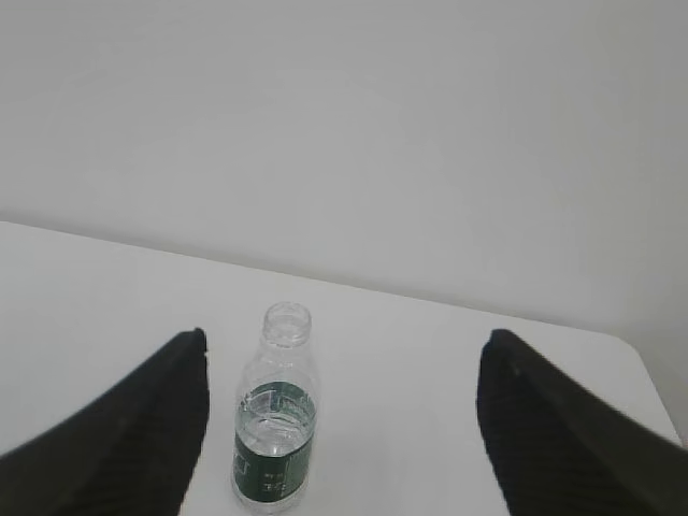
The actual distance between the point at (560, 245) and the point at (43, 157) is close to 61.3 cm.
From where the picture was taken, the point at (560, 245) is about 60.8 cm away.
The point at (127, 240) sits 68.5 cm from the camera.
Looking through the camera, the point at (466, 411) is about 51.2 cm away.
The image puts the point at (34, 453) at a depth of 7.2 cm.
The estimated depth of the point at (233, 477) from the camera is 39.7 cm.
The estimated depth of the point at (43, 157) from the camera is 62.9 cm.
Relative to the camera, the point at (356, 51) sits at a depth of 51.4 cm.
